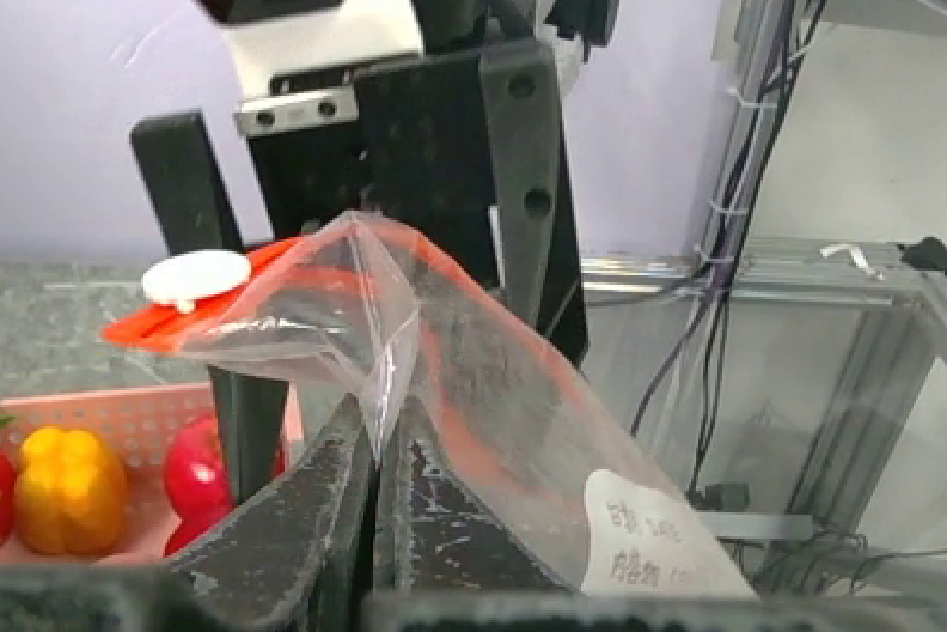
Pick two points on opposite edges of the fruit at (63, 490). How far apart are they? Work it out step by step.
Physical size ≈ 6.8 cm
Edge pixels: (15, 490), (127, 490)
Apparent size = 127 − 15 = 112 px
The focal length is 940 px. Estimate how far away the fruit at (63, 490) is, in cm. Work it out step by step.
Depth = focal length × physical size ÷ apparent size = 940 × 6.8 ÷ 112 = 57.1 cm
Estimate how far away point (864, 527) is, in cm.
118.5
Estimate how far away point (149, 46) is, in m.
0.84
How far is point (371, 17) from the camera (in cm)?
28.1
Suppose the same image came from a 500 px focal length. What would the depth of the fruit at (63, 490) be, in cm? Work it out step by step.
Depth = focal length × physical size ÷ apparent size = 500 × 6.8 ÷ 112 = 30.4 cm
